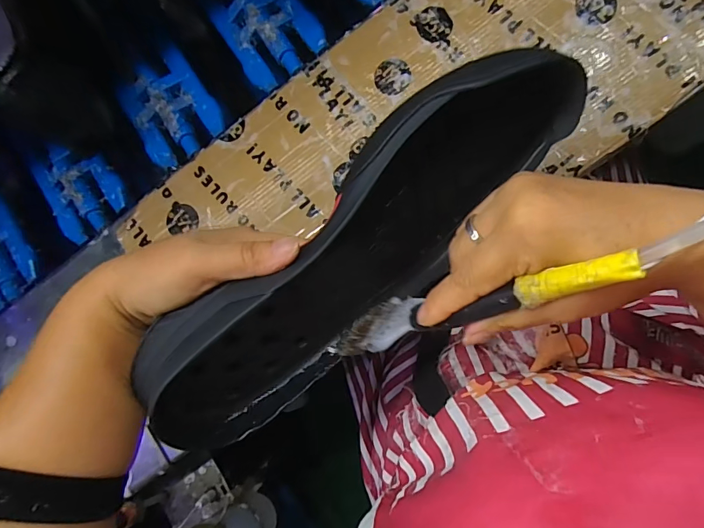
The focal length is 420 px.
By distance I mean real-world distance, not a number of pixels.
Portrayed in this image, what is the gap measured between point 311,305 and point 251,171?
0.209 m

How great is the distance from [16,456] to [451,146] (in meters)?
0.273

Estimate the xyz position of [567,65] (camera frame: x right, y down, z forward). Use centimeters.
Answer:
(12.2, -11.2, 23.0)

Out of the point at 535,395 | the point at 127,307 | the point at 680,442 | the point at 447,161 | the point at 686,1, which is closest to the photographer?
the point at 680,442

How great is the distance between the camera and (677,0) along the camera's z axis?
33.8 cm

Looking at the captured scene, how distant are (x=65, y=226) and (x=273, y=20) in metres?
0.338

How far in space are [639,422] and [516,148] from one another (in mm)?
185

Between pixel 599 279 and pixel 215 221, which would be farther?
pixel 215 221

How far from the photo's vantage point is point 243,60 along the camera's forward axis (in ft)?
1.553

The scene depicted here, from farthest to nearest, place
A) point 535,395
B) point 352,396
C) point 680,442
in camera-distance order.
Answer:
1. point 352,396
2. point 535,395
3. point 680,442

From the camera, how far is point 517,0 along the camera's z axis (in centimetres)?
36.8

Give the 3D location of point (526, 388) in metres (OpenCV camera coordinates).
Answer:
(0.092, 0.066, 0.217)

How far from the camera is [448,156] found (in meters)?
0.259

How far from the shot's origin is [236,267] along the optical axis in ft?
0.733

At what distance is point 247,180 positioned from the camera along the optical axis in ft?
1.385

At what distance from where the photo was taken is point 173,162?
484mm

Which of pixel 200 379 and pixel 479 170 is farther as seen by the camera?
pixel 479 170

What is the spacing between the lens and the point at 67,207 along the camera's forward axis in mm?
521

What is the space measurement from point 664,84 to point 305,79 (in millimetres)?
317

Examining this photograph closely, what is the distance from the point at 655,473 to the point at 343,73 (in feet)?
1.256

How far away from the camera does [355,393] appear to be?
19.15 inches

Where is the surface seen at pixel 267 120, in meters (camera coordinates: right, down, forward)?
(-0.081, -0.139, 0.418)

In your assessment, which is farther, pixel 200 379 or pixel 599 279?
pixel 200 379
